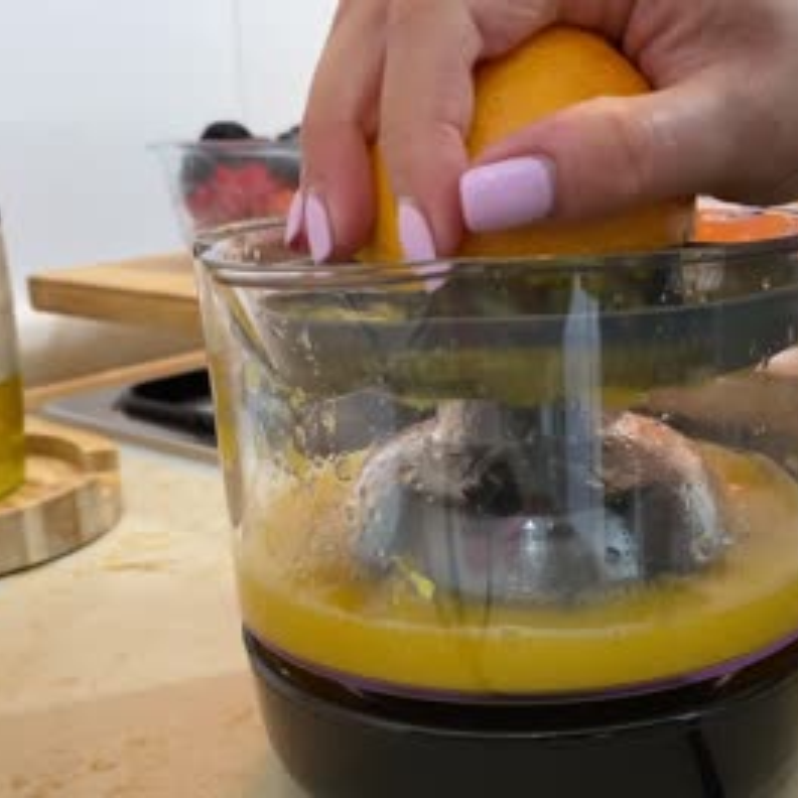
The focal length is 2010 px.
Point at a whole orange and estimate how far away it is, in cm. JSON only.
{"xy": [527, 104], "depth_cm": 45.0}
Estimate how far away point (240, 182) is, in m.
0.82
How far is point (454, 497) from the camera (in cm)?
46.1
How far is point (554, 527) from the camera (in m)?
0.46
